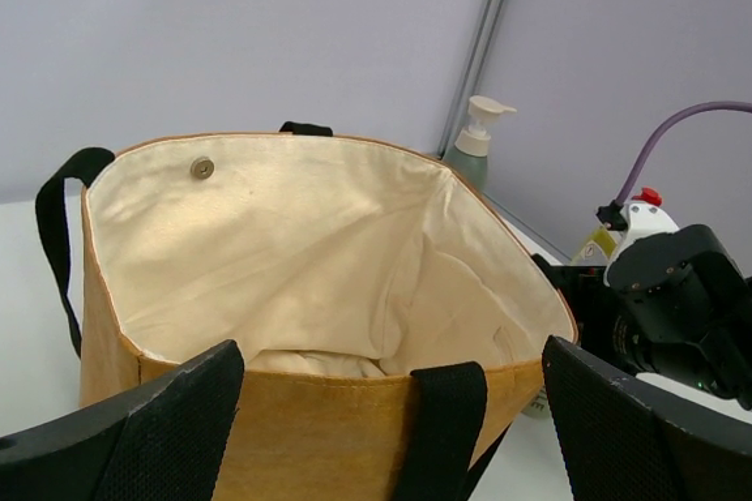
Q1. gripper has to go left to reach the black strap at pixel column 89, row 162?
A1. yes

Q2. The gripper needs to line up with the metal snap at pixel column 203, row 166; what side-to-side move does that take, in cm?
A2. left: 11.8 cm

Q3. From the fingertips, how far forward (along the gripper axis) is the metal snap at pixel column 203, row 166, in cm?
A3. around 17.8 cm

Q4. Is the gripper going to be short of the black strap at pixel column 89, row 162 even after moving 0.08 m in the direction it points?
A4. yes

